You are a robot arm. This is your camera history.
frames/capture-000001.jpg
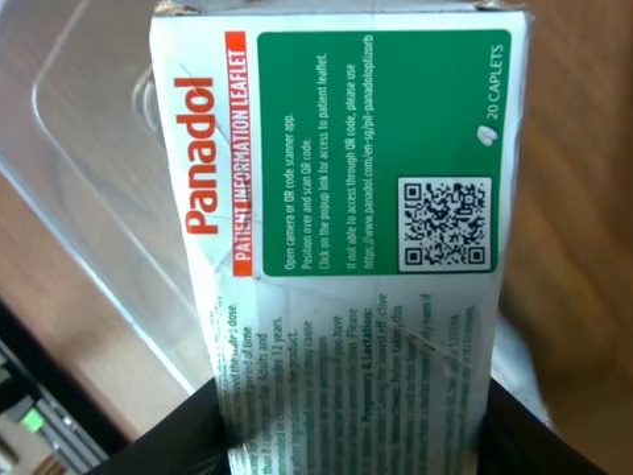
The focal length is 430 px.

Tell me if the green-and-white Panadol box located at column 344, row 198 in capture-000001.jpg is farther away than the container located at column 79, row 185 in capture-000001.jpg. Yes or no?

no

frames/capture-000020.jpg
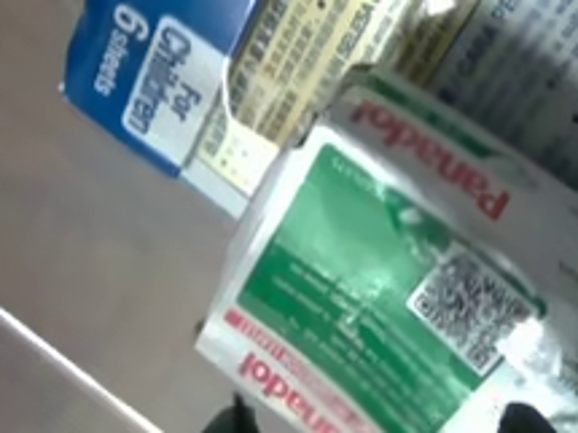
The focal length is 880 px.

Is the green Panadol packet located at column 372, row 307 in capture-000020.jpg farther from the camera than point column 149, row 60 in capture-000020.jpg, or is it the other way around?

point column 149, row 60 in capture-000020.jpg

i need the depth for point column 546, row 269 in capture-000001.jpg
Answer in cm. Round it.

23cm

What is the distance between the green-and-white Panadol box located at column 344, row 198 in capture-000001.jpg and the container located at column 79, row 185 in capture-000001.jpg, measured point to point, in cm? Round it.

34cm

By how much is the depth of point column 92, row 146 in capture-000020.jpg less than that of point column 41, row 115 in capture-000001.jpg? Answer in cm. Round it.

13cm

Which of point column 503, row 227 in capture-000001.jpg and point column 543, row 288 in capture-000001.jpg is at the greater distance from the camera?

point column 543, row 288 in capture-000001.jpg

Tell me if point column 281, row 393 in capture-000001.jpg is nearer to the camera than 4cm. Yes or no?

no

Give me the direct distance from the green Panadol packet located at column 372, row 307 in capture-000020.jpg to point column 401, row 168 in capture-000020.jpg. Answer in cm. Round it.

2cm

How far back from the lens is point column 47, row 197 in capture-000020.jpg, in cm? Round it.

22cm

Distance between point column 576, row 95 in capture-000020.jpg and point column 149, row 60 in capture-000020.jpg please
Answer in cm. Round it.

7cm

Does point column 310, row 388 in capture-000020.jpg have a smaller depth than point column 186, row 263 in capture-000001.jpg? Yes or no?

yes

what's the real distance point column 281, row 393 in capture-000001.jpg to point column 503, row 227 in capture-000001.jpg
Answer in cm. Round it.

4cm

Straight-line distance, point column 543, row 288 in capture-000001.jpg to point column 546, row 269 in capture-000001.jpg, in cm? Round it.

1cm

